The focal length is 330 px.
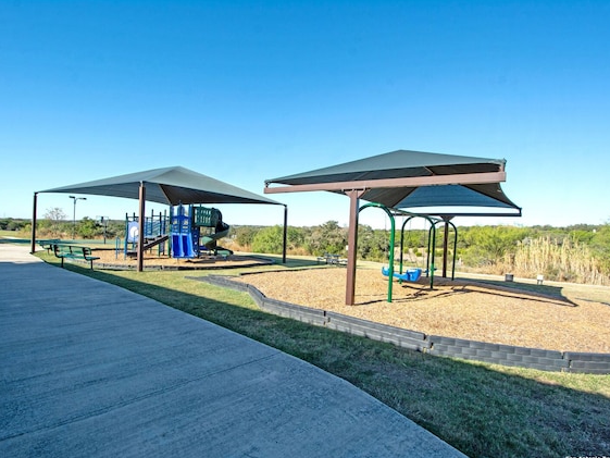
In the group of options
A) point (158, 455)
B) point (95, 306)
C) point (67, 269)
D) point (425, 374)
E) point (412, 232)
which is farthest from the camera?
point (412, 232)

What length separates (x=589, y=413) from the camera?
9.54 ft

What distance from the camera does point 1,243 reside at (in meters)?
21.4

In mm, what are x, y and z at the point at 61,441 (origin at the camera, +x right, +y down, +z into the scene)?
(-1592, 1389, 2175)

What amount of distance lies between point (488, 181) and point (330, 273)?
732 centimetres

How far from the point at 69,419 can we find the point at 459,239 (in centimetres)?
2615

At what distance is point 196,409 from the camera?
2.60 meters

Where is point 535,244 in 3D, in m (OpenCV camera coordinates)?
(11.06, 0.73, 15.51)

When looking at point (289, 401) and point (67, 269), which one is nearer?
point (289, 401)

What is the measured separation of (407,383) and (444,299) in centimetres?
503

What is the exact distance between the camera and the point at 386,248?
22.2 meters

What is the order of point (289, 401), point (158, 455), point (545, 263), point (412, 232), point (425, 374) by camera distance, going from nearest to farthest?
point (158, 455) < point (289, 401) < point (425, 374) < point (545, 263) < point (412, 232)

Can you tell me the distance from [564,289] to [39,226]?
134ft

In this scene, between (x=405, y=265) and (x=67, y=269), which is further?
(x=405, y=265)

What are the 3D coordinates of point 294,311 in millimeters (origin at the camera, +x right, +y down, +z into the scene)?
(-188, 1477, 5859)

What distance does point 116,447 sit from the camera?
2126 mm

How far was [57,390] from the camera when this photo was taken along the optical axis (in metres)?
2.86

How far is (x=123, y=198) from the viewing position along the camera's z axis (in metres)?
20.0

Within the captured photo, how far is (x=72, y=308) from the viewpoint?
5.67 meters

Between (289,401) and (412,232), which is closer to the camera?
(289,401)

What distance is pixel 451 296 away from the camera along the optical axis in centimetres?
827

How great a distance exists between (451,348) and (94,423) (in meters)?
3.90

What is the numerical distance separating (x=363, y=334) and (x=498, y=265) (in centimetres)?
1450
